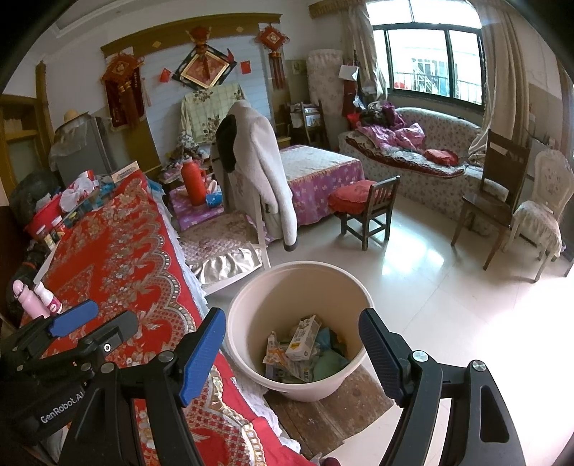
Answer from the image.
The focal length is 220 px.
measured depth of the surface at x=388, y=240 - 155 centimetres.
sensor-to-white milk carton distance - 49 centimetres.
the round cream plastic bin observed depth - 45 centimetres.
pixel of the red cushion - x=349, y=197
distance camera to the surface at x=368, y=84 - 228 centimetres.
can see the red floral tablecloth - YES.
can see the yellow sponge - NO.
